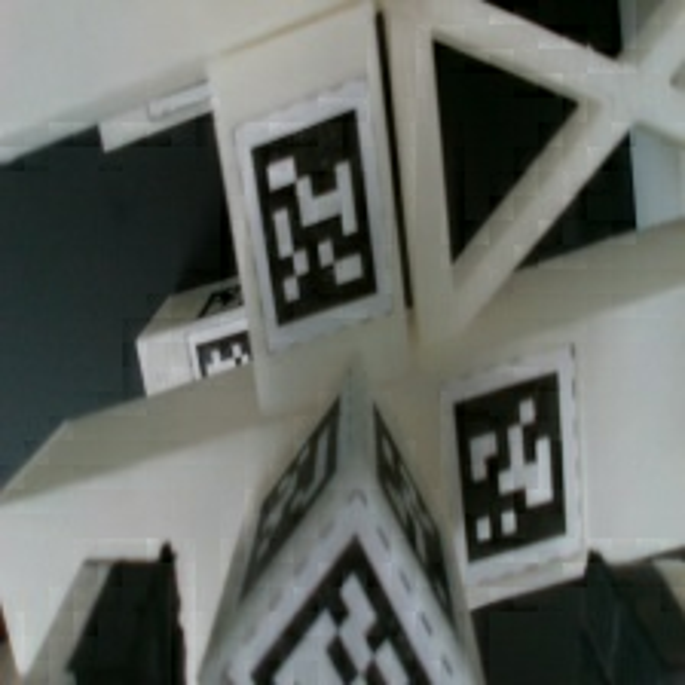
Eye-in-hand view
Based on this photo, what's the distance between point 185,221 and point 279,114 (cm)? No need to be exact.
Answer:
11
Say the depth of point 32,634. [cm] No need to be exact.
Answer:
11
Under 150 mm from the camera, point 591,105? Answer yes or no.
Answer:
yes
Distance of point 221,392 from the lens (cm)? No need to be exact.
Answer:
11
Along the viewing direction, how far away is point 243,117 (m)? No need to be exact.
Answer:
0.09
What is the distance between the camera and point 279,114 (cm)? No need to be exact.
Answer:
9
